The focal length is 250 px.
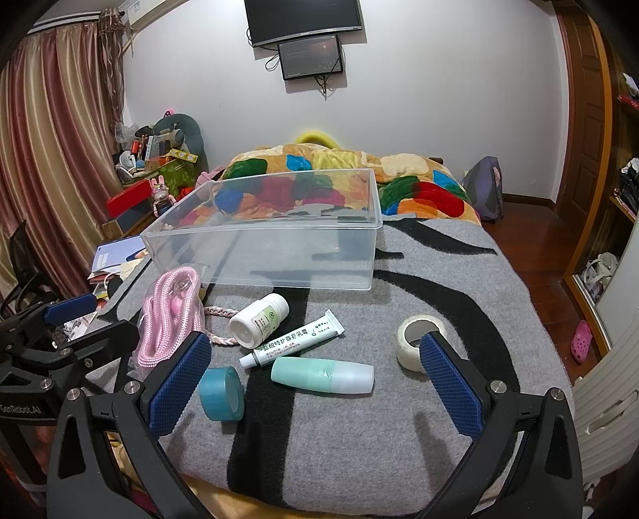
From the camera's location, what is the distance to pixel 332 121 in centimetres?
149.3

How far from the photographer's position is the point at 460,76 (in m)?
1.079

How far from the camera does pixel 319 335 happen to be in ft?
0.610

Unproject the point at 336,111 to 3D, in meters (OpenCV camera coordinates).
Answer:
(0.153, -1.048, 1.441)

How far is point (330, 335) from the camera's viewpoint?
189 mm

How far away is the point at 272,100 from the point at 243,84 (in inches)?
10.27

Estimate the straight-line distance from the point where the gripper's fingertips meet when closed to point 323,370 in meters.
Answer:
0.042

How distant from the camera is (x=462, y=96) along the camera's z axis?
117.4 cm

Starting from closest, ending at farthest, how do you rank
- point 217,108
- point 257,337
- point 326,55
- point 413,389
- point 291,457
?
point 291,457
point 413,389
point 257,337
point 326,55
point 217,108

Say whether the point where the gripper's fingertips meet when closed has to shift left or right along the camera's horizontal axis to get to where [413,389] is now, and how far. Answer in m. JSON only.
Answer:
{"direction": "right", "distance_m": 0.068}

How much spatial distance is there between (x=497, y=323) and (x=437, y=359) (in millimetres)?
136

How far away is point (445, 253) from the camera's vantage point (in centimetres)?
25.7

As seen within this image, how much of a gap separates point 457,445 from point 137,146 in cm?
229.0

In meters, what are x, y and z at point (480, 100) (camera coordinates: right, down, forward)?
(1.176, -1.169, 1.145)

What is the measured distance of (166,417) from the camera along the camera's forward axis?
0.060 metres

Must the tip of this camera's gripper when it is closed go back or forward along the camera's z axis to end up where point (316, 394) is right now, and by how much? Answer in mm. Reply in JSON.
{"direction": "forward", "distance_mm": 24}

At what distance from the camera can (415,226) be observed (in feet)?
1.019

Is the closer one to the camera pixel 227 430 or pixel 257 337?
pixel 227 430

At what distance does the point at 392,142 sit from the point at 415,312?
1671mm

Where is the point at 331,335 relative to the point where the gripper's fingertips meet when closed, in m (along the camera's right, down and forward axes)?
(0.013, 0.019, 0.060)

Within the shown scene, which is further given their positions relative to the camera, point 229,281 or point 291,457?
point 229,281

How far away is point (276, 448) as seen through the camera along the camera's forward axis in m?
0.123

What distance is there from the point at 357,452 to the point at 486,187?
1.767 m

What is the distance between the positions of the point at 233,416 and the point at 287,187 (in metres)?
0.291

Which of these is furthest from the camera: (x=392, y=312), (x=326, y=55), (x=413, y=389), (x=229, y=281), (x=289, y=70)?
(x=289, y=70)

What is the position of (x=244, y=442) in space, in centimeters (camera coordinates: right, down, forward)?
(-4.5, 11.6, 12.7)

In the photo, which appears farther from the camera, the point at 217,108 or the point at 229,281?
the point at 217,108
